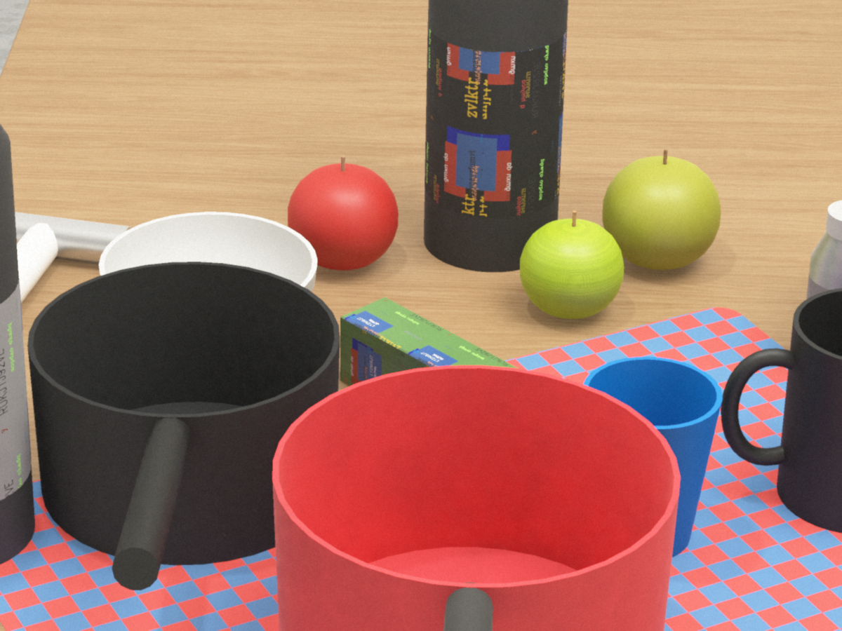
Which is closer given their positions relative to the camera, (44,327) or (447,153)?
(44,327)

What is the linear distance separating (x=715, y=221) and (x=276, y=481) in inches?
19.88

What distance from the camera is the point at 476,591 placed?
122.4 centimetres

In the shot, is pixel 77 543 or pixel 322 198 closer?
pixel 77 543

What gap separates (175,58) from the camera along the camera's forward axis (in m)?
2.013

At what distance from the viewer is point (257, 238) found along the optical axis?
65.87 inches

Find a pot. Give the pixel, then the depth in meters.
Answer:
[177, 368], 1.564 meters

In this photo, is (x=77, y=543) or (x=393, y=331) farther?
(x=393, y=331)

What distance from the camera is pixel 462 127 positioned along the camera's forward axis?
1684mm

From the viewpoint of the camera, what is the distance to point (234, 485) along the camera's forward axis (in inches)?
55.79

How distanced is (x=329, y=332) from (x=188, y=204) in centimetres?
34.7

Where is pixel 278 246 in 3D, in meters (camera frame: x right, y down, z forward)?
(-0.088, -0.043, 1.665)

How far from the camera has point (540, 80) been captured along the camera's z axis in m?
1.672

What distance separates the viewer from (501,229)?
1.714m

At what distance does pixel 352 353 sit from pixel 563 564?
22.0 cm

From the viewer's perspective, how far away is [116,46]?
2.030 m

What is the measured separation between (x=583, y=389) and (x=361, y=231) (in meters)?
0.344

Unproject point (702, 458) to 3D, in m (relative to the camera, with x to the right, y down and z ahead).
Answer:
(0.150, 0.076, 1.421)
